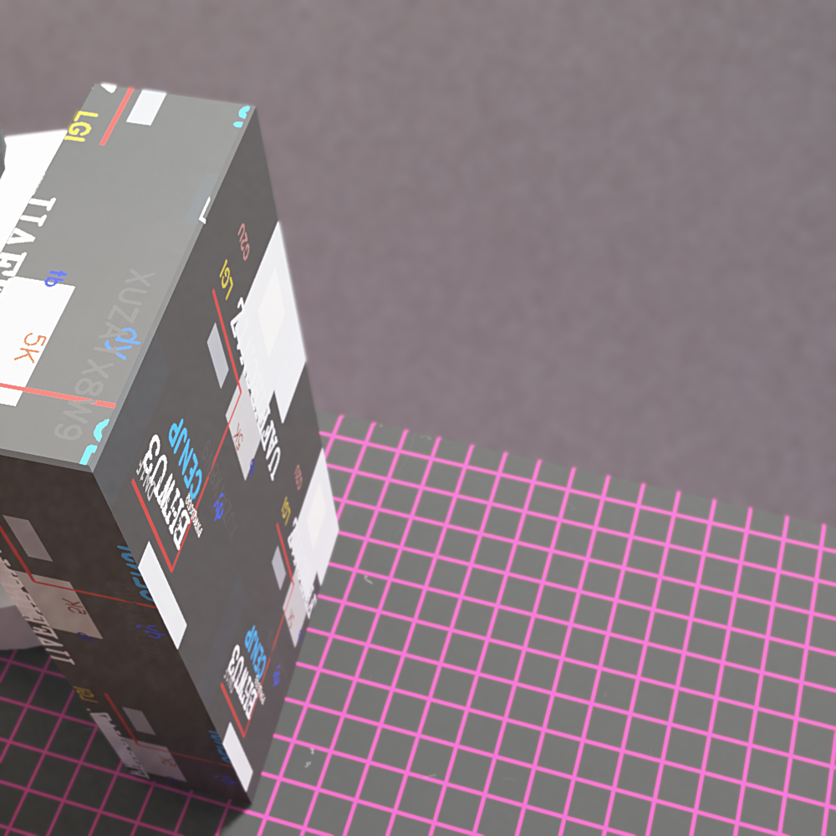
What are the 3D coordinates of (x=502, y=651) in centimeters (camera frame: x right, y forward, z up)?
(2.5, 38.3, -6.9)

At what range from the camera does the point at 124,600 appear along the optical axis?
0.258 m

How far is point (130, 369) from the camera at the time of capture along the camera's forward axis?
0.225 m

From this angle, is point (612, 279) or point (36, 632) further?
point (612, 279)

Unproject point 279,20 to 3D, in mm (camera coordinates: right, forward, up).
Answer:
(-77, 718, 220)

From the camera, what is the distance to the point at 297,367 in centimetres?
32.7

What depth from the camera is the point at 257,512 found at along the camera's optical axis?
12.38 inches

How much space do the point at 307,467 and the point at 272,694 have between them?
0.064 meters

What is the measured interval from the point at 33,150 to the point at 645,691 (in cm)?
22.3

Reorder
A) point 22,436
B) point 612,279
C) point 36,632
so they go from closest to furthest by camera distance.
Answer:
1. point 22,436
2. point 36,632
3. point 612,279

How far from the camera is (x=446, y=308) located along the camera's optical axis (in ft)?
2.912

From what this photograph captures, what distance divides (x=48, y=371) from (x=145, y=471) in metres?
0.026

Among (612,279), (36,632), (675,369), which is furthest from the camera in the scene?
(675,369)

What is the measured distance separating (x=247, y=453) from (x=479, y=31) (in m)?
0.446

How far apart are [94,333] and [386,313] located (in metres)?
0.686

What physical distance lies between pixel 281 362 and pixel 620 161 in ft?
1.514

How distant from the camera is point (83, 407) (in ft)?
0.726

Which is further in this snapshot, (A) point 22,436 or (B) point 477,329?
(B) point 477,329

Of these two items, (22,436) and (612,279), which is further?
(612,279)

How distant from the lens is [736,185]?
71.9 cm

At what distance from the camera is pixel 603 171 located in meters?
0.740

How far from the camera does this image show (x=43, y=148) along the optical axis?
318 millimetres

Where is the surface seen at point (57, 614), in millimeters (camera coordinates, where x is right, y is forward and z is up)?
(-76, 274, -41)
